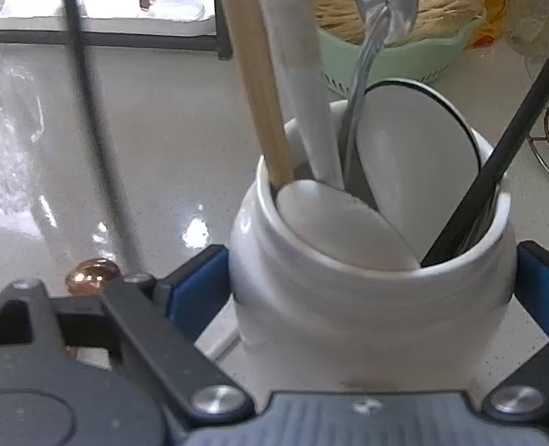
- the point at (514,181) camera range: 298 mm
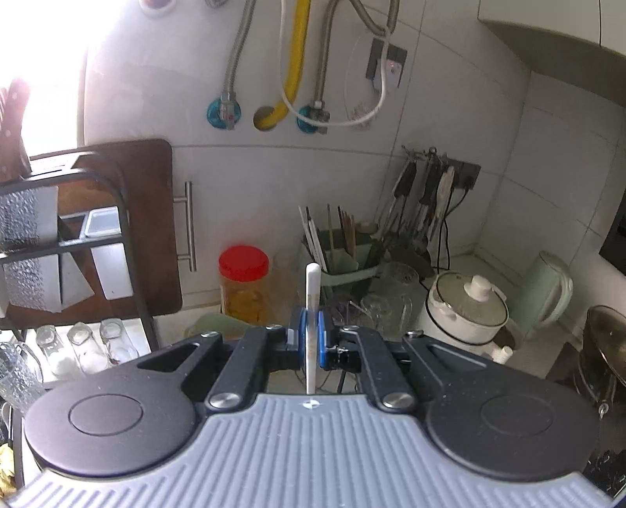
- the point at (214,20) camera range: 326 mm
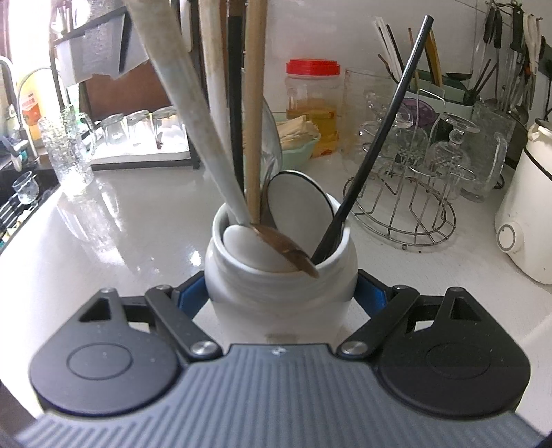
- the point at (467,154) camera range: 273 mm
